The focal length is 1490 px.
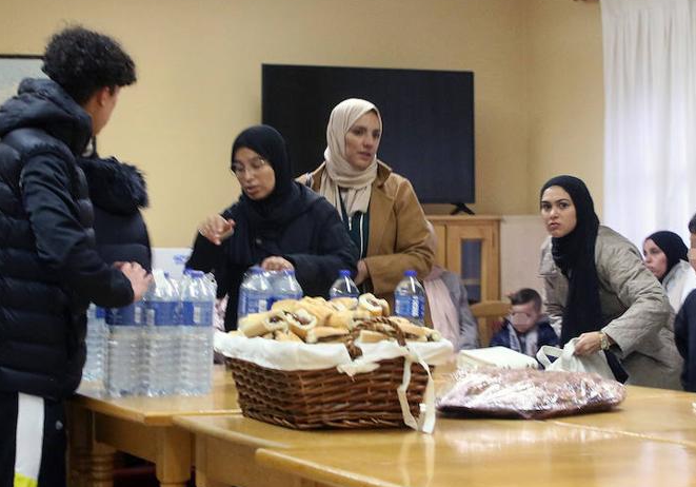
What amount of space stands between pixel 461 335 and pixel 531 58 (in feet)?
6.07

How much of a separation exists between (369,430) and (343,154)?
7.79 feet

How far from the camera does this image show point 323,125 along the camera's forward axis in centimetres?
775

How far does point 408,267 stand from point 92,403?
163 cm

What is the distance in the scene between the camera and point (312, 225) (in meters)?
4.57

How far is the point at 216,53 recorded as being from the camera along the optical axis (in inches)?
306

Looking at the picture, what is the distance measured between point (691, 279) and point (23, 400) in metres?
3.88

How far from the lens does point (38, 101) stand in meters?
3.56

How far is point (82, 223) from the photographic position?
355 cm

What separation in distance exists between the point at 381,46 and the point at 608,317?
3285 millimetres

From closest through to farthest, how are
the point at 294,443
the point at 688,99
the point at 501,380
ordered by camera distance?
the point at 294,443, the point at 501,380, the point at 688,99

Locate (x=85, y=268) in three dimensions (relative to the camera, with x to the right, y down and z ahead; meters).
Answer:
(-0.60, 0.06, 3.39)

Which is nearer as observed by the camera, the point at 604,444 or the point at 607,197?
the point at 604,444

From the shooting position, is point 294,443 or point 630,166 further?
point 630,166

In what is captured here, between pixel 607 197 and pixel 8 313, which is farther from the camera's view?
pixel 607 197

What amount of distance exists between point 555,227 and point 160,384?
193 cm

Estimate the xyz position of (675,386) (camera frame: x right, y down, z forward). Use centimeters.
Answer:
(113, 49, 518)

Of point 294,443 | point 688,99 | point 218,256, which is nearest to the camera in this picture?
point 294,443

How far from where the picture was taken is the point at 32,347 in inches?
137

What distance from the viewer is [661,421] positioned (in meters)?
3.08

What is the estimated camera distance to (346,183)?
5.14 metres

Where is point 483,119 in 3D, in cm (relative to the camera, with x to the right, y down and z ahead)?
(75, -69, 831)

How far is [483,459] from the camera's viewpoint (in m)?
2.45
